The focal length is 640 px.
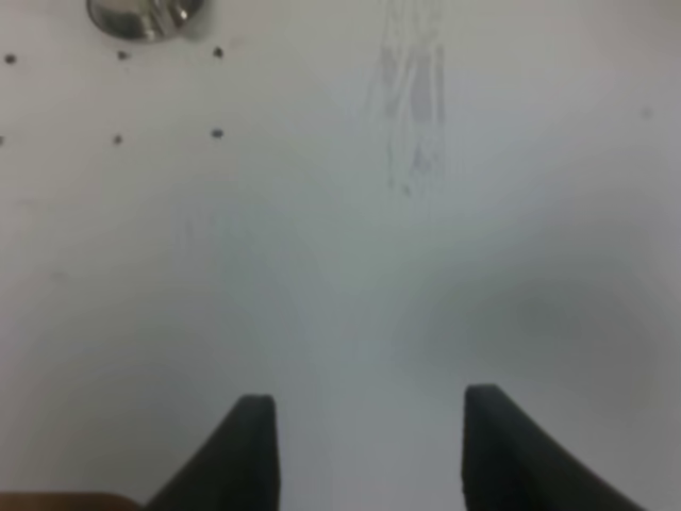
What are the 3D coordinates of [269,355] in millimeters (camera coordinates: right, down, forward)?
(-43, 59, 398)

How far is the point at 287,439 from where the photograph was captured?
379 mm

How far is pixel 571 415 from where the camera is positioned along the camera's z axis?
0.373 metres

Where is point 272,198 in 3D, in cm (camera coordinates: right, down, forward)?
(-4.4, -4.2, 43.5)

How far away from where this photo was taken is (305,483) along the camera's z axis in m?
0.370

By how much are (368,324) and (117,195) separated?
7.70 inches

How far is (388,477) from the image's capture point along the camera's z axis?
368 mm

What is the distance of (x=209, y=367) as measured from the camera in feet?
1.304

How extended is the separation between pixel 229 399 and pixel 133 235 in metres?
0.131

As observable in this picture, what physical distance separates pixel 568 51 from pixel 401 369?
257 mm

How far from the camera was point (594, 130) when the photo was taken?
1.428 feet

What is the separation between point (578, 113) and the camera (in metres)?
0.440

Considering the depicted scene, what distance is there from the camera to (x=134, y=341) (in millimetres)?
407

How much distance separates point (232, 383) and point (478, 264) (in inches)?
6.73

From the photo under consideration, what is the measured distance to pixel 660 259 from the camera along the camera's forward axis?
402mm

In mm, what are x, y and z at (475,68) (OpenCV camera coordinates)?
(97, -136, 459)

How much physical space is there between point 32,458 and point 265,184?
0.222 m

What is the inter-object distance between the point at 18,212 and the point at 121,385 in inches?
5.80
